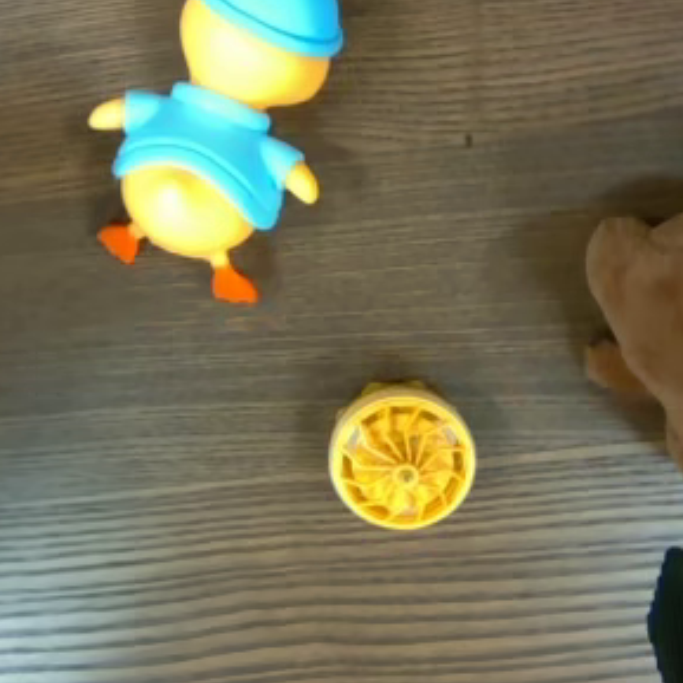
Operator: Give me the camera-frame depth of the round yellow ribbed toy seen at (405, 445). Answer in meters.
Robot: ~0.267 m.
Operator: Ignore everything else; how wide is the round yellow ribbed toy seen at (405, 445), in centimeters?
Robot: ~4.9 cm.
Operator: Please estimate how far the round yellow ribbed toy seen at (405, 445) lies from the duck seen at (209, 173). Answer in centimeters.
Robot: ~11.5 cm.
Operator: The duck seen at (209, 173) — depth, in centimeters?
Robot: ~23.7 cm.
